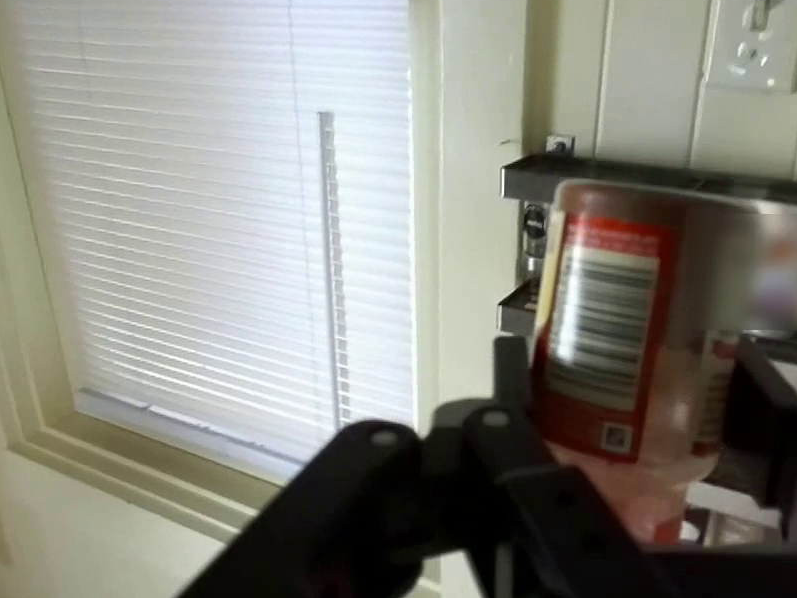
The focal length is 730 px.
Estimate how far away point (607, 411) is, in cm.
13.7
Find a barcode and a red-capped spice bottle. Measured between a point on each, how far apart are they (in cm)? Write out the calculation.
Barcode: at (604, 293), depth ≈ 13.7 cm
Red-capped spice bottle: at (653, 248), depth ≈ 13.3 cm
Difference in the image plane ≈ 1.2 cm
Depth difference = 13.7 - 13.3 = 0.4 cm
Straight-line distance = √(difference in the image plane² + depth difference²) = √(1.2² + 0.4²) = 1.3 cm
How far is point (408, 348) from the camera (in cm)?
92.0
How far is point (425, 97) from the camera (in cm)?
79.9
